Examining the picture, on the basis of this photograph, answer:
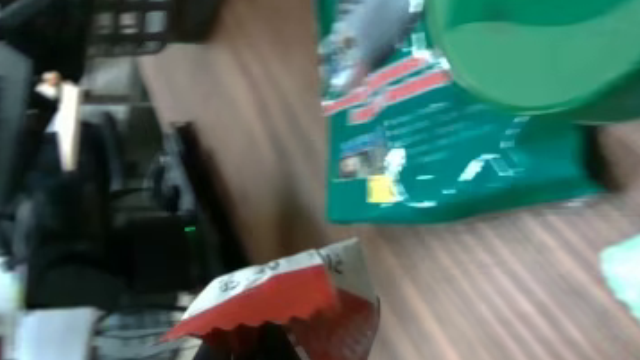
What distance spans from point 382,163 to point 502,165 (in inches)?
2.47

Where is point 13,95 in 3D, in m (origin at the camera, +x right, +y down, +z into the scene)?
(-0.133, -0.036, 0.237)

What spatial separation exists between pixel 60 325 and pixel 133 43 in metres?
0.238

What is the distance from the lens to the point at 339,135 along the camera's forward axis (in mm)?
291

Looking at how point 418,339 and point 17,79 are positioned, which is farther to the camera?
point 418,339

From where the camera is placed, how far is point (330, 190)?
301 mm

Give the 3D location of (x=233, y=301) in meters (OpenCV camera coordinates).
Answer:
(-0.013, 0.018, 0.086)

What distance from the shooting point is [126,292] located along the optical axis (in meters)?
0.417

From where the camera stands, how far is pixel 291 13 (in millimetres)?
375

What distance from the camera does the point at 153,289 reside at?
1.404ft

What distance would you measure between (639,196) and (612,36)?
0.103 m

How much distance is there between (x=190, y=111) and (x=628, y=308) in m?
0.441

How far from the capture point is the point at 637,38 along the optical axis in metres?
0.099

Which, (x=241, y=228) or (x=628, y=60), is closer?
(x=628, y=60)

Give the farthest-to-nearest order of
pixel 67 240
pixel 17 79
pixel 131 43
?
pixel 131 43, pixel 67 240, pixel 17 79

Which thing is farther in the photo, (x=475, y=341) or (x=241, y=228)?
(x=241, y=228)

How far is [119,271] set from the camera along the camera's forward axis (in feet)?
1.353

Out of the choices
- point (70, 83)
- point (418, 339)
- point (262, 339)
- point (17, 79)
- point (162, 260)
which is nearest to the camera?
point (262, 339)

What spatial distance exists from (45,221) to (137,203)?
4.23 inches

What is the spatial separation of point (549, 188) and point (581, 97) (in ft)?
0.313

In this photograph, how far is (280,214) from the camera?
1.310 feet

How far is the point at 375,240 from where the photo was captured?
1.011 feet

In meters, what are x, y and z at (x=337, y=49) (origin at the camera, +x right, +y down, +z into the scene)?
(0.008, -0.065, 0.290)
